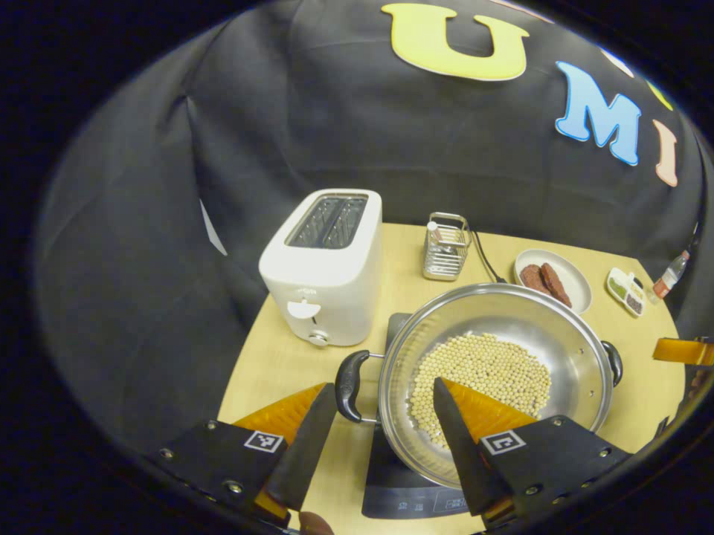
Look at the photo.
Prompt: How far into the scene is the pot seen at (x=499, y=371), counting from the camera (centimeters)?
Response: 23.1

Prompt: Taking the spot at pixel (x=349, y=235) as the reference, how far behind it is the spot at pixel (x=333, y=174) in depth (centimeters)?
Response: 23.7

Prompt: Camera distance of the spot at pixel (x=406, y=150) (centimeters)?
Response: 45.9

Prompt: Estimate the distance from the camera to the spot at pixel (x=282, y=140). [centimeters]
Response: 46.5

Prompt: What is the distance between the camera and the spot at pixel (x=206, y=166) (centimeters)?
Response: 50.5

Prompt: What's the range from the camera to the spot at pixel (x=553, y=247) (centimeters)?
Response: 50.3

Prompt: I need the actual distance from the pot seen at (x=499, y=371) to the spot at pixel (x=349, y=235), not the on-screen one. [centimeters]
Response: 27.3

